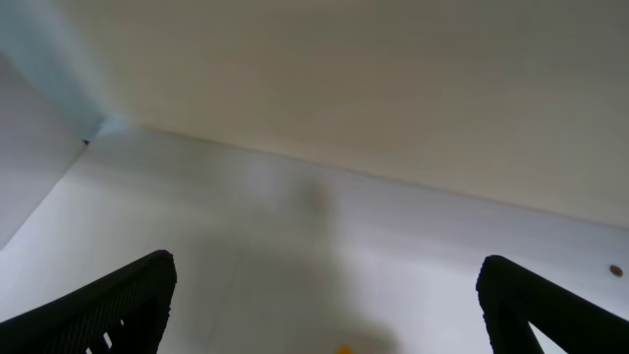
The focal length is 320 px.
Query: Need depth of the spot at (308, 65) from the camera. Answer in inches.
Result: 7.2
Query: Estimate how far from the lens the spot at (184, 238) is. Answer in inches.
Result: 8.7
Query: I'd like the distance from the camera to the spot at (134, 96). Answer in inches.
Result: 9.8
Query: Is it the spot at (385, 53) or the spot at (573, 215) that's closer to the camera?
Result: spot at (385, 53)
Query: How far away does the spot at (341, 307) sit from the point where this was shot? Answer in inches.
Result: 7.7
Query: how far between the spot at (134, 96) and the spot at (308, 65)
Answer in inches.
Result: 6.0
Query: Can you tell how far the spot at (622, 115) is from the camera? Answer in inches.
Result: 6.2
